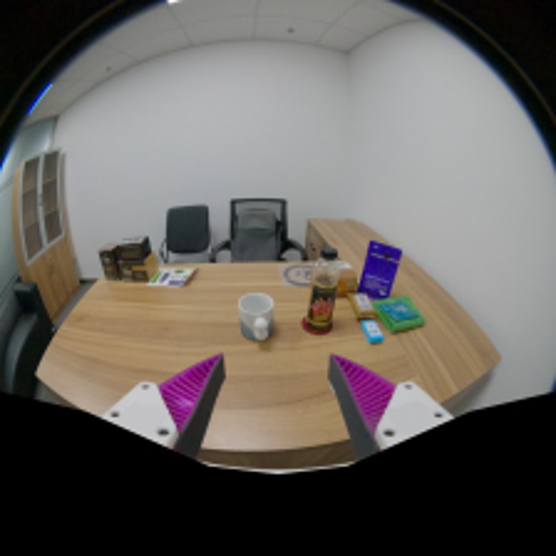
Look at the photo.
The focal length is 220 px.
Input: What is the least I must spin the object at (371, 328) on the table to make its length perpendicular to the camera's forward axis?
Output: About 90°.
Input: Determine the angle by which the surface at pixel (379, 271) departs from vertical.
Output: About 10°.
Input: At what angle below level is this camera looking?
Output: About 30°.
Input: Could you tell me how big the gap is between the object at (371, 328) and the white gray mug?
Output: About 26.0 cm.
